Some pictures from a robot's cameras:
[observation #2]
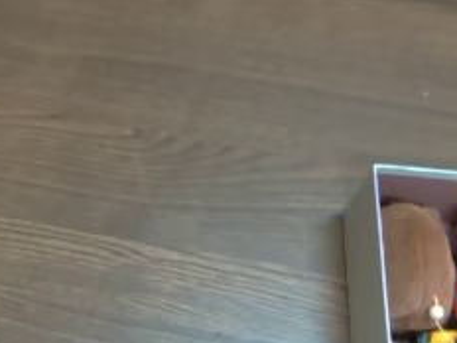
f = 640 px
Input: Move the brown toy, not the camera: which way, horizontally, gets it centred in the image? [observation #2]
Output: left
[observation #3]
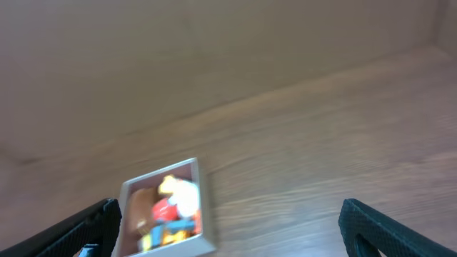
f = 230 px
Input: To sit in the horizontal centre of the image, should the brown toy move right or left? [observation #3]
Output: right
